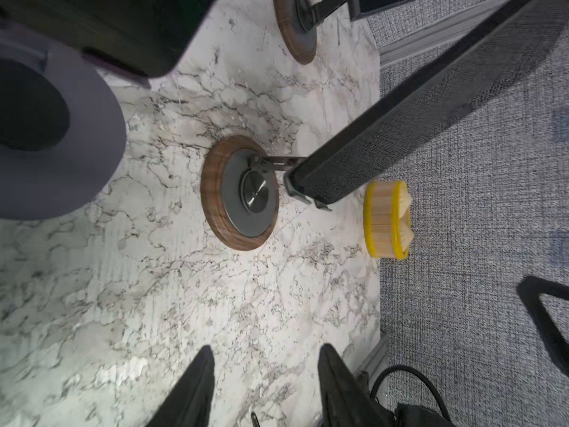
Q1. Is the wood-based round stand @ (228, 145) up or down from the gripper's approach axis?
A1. up

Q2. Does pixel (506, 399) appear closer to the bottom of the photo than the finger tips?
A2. yes

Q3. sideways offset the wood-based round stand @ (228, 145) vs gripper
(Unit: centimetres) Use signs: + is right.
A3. -2.7

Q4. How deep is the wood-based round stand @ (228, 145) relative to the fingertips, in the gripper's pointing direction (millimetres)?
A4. 131

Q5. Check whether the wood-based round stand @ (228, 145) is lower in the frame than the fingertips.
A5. no

